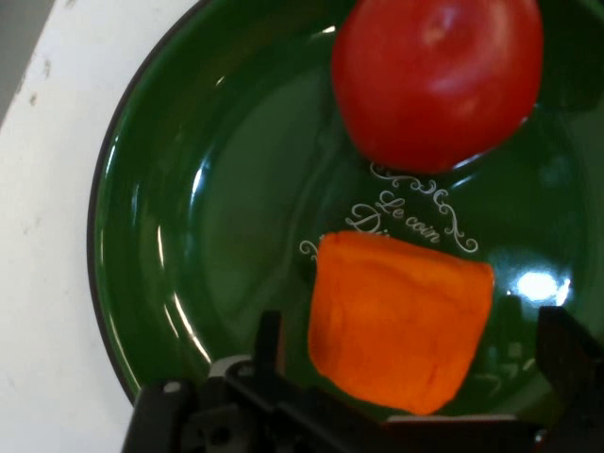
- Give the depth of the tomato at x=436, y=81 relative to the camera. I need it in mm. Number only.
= 175
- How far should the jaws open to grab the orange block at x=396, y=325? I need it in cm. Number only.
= 5.5
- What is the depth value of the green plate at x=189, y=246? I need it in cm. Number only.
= 24.7
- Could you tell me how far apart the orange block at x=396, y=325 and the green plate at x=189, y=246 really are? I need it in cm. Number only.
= 10.9
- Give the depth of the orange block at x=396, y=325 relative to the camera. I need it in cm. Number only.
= 17.5
